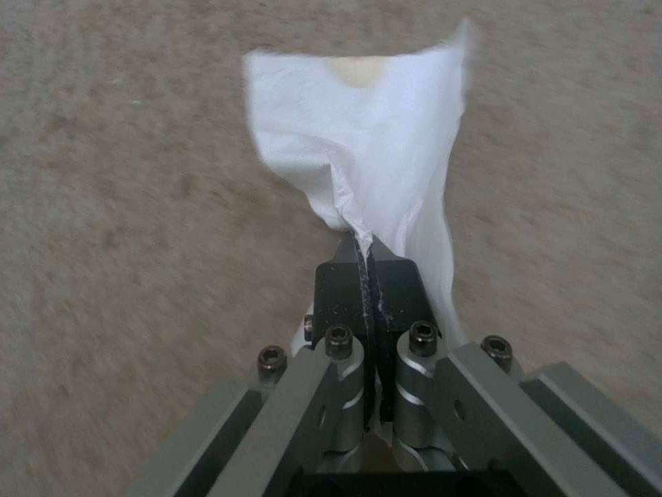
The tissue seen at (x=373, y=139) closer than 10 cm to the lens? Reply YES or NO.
NO
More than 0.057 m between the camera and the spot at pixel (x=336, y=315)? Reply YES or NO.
YES
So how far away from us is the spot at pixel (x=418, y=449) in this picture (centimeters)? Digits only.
9.9
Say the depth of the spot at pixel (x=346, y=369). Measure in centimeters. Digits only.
9.0
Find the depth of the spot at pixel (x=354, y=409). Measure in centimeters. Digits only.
9.3
